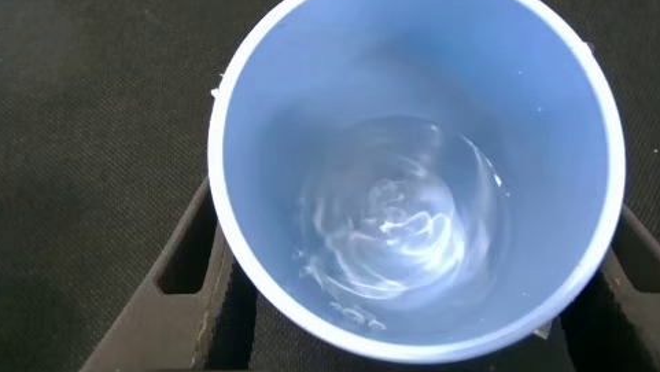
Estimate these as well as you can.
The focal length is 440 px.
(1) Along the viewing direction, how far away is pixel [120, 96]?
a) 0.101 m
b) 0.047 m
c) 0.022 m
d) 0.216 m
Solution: d)
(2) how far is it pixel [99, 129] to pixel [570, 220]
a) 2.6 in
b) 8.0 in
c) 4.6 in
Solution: b)
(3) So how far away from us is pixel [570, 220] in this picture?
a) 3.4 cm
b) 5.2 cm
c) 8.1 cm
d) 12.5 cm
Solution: c)
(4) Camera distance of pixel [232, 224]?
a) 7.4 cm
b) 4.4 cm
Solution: a)
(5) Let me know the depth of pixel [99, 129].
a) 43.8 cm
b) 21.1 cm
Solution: b)
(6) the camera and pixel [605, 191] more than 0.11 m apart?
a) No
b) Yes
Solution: a)
